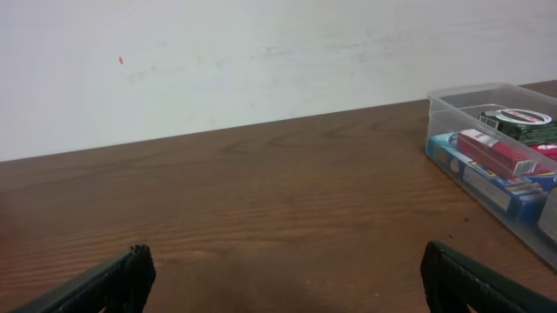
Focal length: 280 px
[request] What's the approach distance from the fingertips to the blue printed package at pixel (517, 194)?
[A] 32 cm [B] 19 cm [C] 53 cm [D] 11 cm
[reply] B
[request] lateral offset of the blue printed package at pixel (517, 194) from the gripper fingers?
[A] right: 26 cm [B] left: 26 cm
[reply] A
